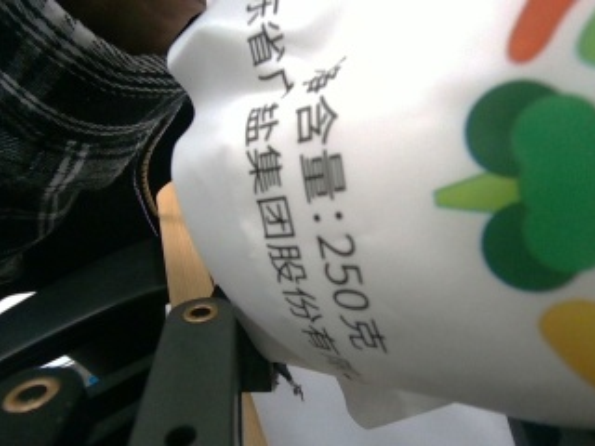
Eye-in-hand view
If I'm looking through this camera, how far away is the point at (138, 292)? Roughly is fine. around 35 cm
What depth does the camera see the point at (79, 296) at? Roughly is fine. around 37 cm
Say which is more distant from the camera: the point at (118, 303) or the point at (162, 207). the point at (162, 207)
How far is the point at (45, 350) from me, looking through this camera? Roughly is fine. around 35 cm
How far from the camera would you say the point at (30, 311) is? Roughly is fine. around 38 cm
What's the z-distance of the point at (101, 350) from the camera? Roughly is fine. around 38 cm
